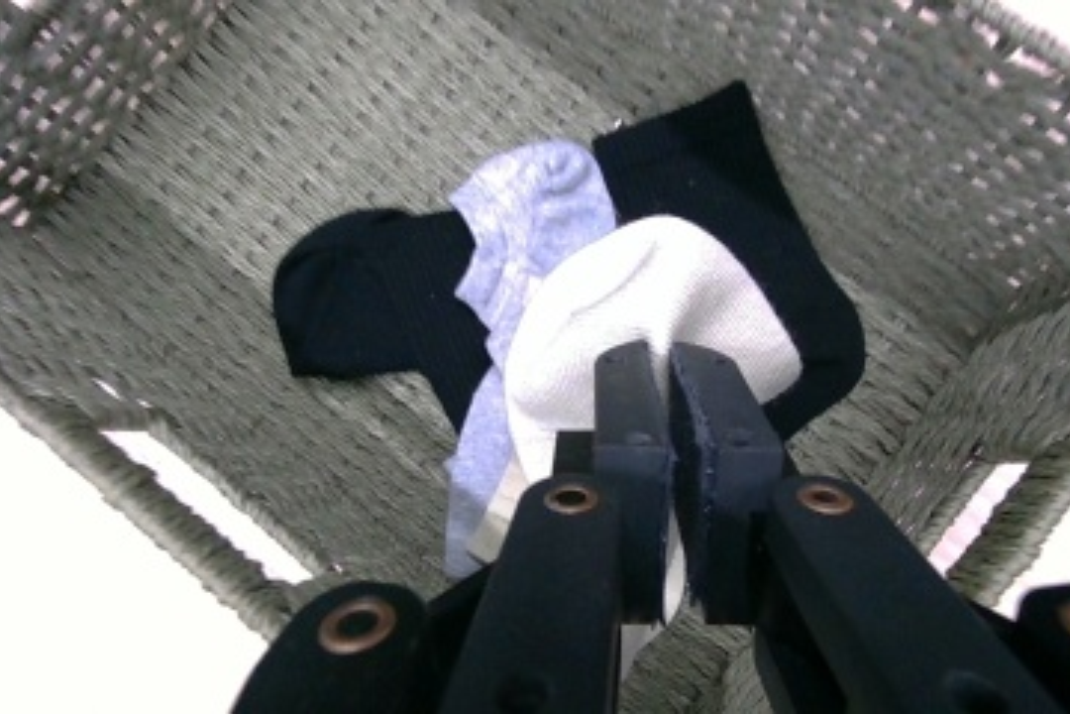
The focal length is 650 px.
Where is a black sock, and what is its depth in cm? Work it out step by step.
Location: (373, 319)
Endpoints: (277, 319), (477, 319)
Size in pixels = 477 - 277 = 200 px
Real size: about 8.9 cm
Depth = focal length * real size / size in pixels = 650 * 8.9 / 200 = 28.9 cm
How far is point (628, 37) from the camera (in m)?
0.301
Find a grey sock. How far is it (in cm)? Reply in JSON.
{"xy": [530, 200], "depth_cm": 27.4}
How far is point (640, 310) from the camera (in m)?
0.115
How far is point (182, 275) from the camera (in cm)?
29.6
